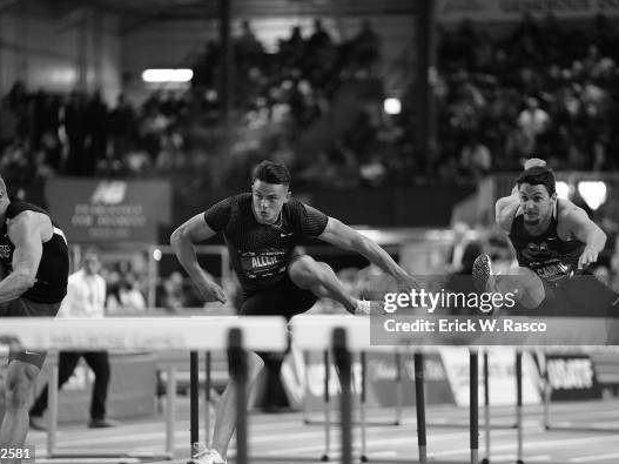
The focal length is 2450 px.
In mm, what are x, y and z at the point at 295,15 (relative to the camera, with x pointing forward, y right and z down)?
(56215, -324, -4964)

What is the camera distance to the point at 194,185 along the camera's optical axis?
1851 inches

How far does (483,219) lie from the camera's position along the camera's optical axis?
4270 cm

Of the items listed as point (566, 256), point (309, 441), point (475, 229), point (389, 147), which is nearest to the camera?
point (566, 256)

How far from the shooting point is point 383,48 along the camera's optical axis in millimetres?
55788

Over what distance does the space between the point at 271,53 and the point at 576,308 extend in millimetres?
37367

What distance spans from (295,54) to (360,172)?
19.7 feet

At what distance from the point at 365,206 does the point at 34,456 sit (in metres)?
24.7

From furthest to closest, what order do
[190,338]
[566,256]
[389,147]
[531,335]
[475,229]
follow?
[389,147] → [475,229] → [566,256] → [531,335] → [190,338]

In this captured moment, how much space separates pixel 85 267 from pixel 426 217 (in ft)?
56.4

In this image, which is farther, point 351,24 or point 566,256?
point 351,24

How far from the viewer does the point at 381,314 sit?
1400cm

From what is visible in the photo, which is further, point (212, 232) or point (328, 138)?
point (328, 138)

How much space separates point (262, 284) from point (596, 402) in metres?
21.3

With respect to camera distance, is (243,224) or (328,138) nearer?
(243,224)

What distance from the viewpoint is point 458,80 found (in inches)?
1999

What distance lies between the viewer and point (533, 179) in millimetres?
16517

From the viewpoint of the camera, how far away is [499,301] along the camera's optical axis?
14403mm

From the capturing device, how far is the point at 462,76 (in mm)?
50814

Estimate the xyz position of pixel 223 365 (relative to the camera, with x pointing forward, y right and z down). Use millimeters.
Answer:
(35648, -1249, 1950)

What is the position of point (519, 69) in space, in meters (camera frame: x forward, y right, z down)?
(50.21, 4.31, -3.33)

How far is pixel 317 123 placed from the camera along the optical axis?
2003 inches

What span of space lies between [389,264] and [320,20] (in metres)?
40.1
